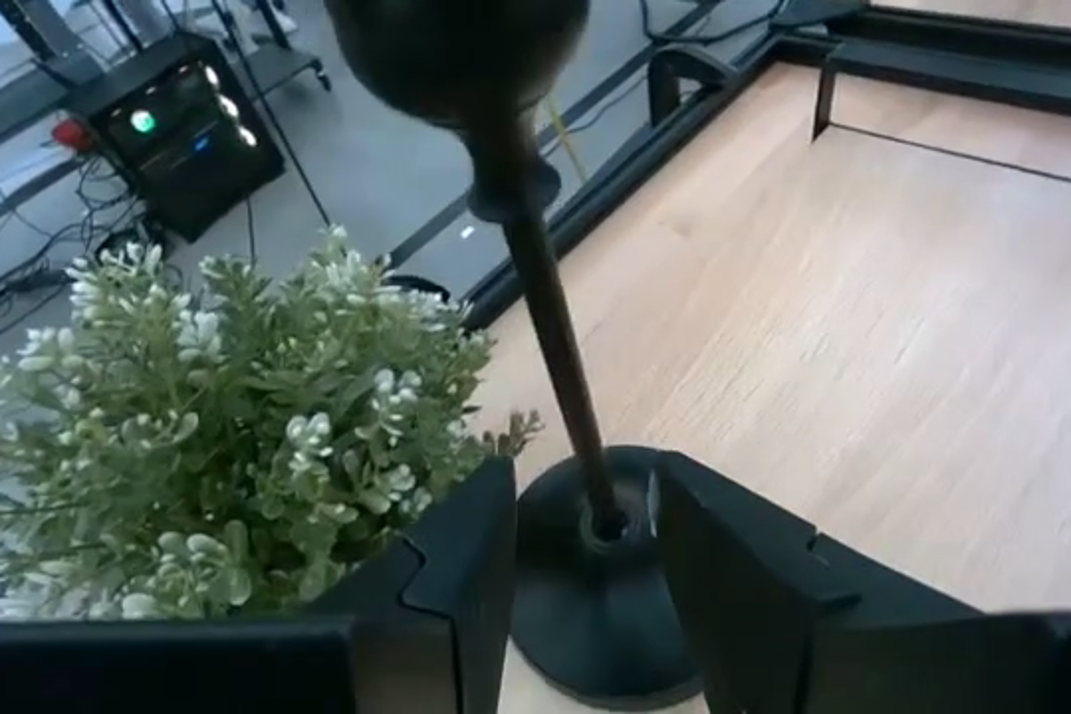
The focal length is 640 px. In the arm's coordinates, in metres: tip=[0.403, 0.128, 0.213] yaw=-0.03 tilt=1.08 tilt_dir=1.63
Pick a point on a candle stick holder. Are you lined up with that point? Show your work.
Candle stick holder: at (564, 395)
Where the gripper would land if lowered straight down: (578, 474)
Error right in the image ≈ 0.000 m
Error up in the image ≈ 0.009 m
Image right, in the arm's axes = (cos(yaw), sin(yaw)) = (cos(-0.03), sin(-0.03)) = (1.000, -0.030)
Image up, in the arm's axes = (-sin(yaw), cos(yaw)) = (0.030, 1.000)
Move = error right × image right + error up × image up = 0.000 × (1.000, -0.030) + 0.009 × (0.030, 1.000) = (0.000, 0.009) m
Goal = tip + move = (0.403, 0.128) + (0.000, 0.009) = (0.403, 0.137) m
Length of the move = √(0.000² + 0.009²) = 0.009 m
Lined up (within 0.02 m)? 0.009 < 0.02, so yes
